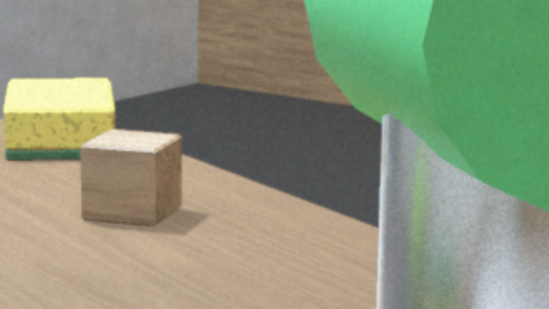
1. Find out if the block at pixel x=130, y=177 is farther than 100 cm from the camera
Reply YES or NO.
NO.
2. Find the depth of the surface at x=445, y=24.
Approx. 41 cm.
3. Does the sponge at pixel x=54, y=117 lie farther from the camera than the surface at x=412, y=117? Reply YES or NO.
YES.
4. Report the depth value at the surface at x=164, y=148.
Approx. 83 cm.
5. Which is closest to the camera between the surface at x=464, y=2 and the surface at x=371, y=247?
The surface at x=464, y=2.
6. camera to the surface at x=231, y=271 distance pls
Approx. 76 cm.
